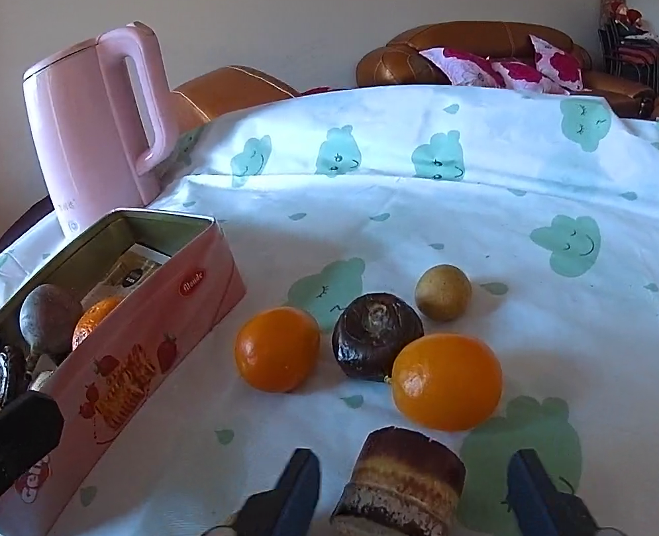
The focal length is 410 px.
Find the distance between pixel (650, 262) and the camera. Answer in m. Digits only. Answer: 0.184
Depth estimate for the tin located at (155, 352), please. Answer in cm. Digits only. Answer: 18.7
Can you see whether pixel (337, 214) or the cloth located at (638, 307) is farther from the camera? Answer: pixel (337, 214)
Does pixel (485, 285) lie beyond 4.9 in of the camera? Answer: yep
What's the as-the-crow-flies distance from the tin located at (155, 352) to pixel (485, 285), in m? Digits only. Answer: 0.169
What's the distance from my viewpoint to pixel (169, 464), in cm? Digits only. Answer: 14.9
